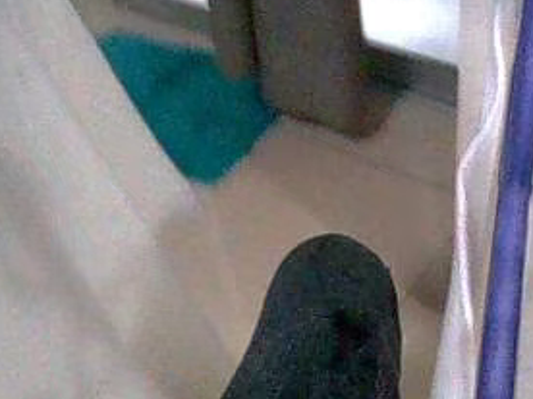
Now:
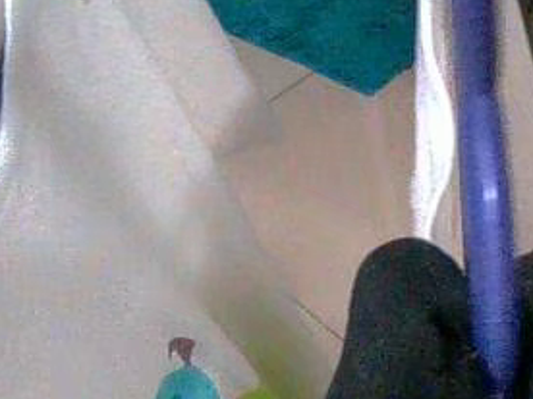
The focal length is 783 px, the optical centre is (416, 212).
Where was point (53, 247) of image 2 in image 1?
[12, 316]
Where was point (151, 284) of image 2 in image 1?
[96, 354]
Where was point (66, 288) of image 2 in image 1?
[26, 358]
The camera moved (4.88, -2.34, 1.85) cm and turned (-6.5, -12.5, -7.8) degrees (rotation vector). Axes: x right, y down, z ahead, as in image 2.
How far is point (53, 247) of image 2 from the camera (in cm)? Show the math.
Same point in image 1: (12, 316)
Lens distortion: small
Without the rotation = (12, 316) rotated by (6.5, 12.5, 7.8) degrees = (207, 182)
Shift in x = 207 - 53 = 154 px
Pixels from centre = 207 - 416 = -209 px
Depth = (focal length * move right - pixels from centre * move ahead) / shift = (783 * 4.88 - (-209) * 1.85) / 154 = (3821.04 - (-386.65)) / 154 = 4207.69 / 154 = 27.3 cm
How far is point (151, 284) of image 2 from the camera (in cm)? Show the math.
Same point in image 1: (96, 354)
Lens distortion: small
Without the rotation = (96, 354) rotated by (6.5, 12.5, 7.8) degrees = (275, 228)
Shift in x = 275 - 151 = 124 px
Pixels from centre = 275 - 416 = -141 px
Depth = (focal length * move right - pixels from centre * move ahead) / shift = (783 * 4.88 - (-141) * 1.85) / 124 = (3821.04 - (-260.85)) / 124 = 4081.89 / 124 = 32.9 cm
